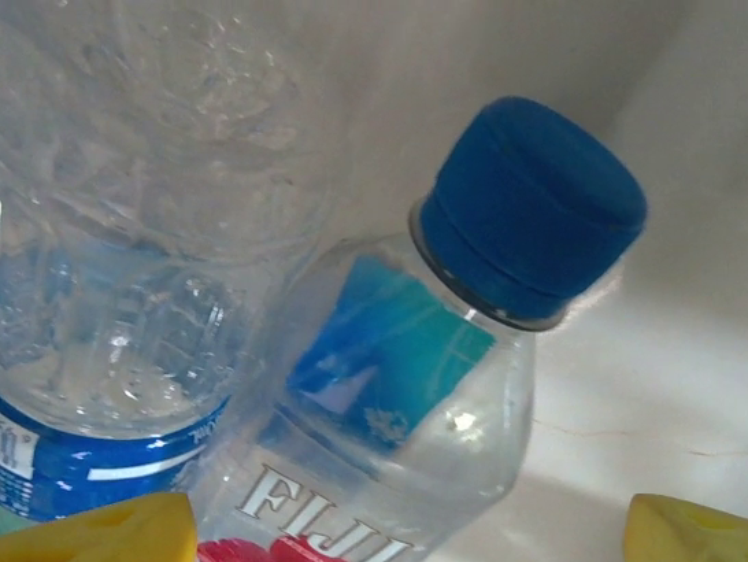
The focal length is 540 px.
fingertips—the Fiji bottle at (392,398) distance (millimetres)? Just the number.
24
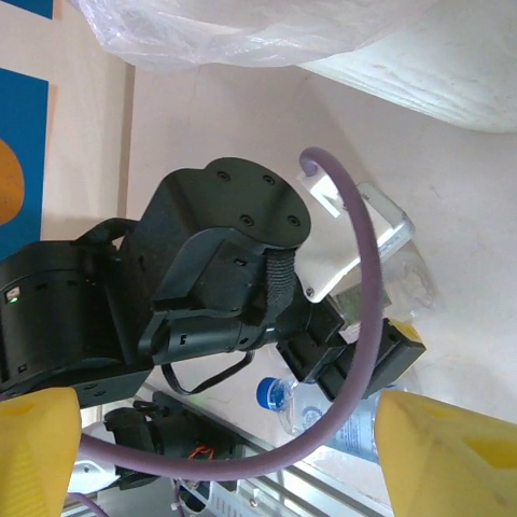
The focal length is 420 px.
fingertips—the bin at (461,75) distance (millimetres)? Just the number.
191
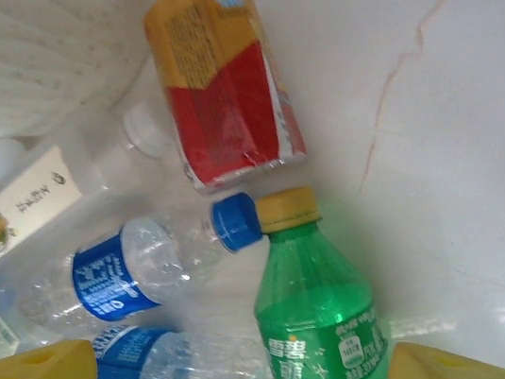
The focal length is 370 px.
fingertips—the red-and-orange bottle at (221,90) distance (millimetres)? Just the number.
118
